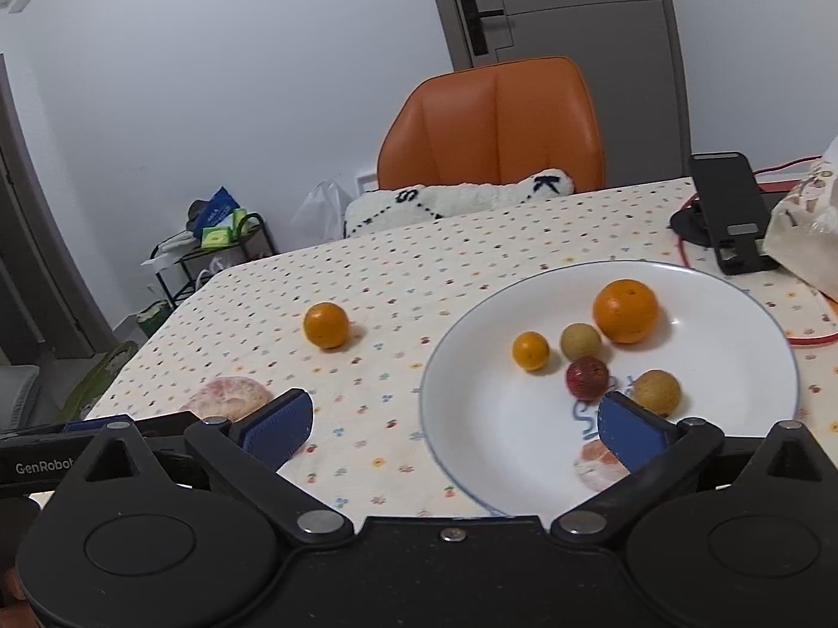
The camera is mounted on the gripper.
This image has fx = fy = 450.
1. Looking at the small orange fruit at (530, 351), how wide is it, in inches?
0.9
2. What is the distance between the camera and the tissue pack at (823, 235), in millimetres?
239
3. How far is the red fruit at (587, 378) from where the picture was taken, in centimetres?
23.4
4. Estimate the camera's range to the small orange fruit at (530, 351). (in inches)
10.5
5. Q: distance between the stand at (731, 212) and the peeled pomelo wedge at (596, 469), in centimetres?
26.6
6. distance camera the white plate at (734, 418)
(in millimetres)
191
